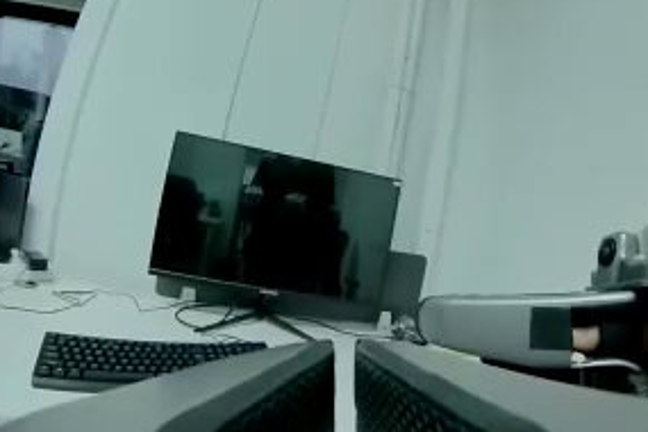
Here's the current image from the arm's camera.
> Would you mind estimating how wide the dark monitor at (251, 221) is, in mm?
Roughly 366 millimetres.
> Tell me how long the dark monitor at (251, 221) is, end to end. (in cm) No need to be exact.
Roughly 60 centimetres.
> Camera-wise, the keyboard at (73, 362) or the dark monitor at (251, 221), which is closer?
The keyboard.
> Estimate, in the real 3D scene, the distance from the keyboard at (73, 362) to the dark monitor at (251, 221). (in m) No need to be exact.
Roughly 0.50 metres.
